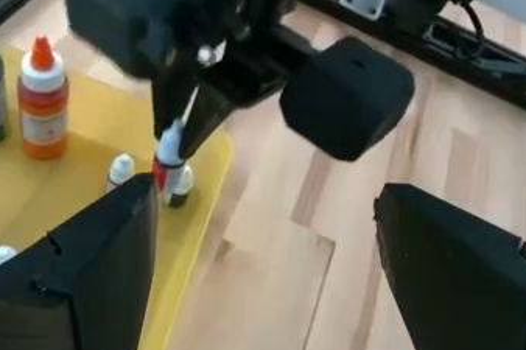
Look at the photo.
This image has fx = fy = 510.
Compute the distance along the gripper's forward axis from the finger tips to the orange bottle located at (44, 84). roughly 22.3 centimetres
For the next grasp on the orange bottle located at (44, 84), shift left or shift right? left
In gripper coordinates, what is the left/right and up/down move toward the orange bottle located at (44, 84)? 13.2 centimetres left, 4.3 centimetres down
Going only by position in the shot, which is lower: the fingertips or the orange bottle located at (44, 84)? the fingertips
